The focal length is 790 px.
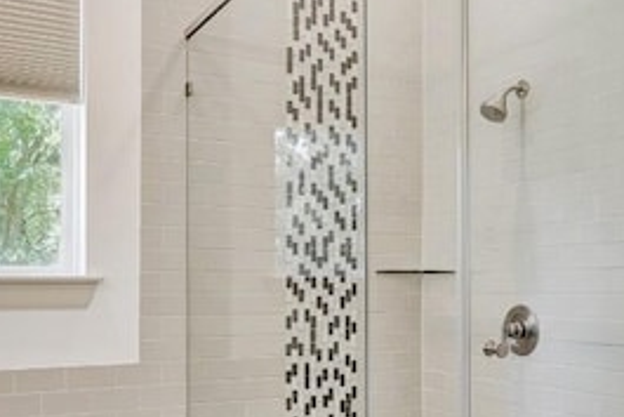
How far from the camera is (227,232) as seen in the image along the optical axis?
8.25 ft

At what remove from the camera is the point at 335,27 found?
6.98ft

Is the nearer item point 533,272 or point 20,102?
point 533,272

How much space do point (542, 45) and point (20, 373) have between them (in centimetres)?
179

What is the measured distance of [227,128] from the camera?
8.36 ft

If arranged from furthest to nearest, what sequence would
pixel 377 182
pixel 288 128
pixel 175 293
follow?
1. pixel 175 293
2. pixel 288 128
3. pixel 377 182

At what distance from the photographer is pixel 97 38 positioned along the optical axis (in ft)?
8.68

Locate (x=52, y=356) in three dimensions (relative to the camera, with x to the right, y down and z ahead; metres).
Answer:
(-0.80, 0.47, 2.49)

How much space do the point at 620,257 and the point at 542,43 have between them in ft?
2.01

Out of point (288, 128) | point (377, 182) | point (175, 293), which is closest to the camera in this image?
point (377, 182)

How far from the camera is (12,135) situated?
258cm

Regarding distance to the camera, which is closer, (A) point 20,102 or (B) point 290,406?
(B) point 290,406

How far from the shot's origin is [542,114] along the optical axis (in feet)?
6.87

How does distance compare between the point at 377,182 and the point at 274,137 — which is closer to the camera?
the point at 377,182

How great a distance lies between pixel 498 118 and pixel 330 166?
0.45m

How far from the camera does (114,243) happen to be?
2.61 m

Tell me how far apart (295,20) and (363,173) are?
61 cm

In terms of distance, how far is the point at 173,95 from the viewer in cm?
273

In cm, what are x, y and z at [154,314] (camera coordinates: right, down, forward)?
(-52, 36, 266)

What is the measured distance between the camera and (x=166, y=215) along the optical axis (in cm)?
270

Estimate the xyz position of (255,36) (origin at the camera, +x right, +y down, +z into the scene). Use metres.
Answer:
(-0.17, -0.51, 2.49)

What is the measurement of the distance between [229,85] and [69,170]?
587 mm

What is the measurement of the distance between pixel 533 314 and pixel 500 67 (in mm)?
648
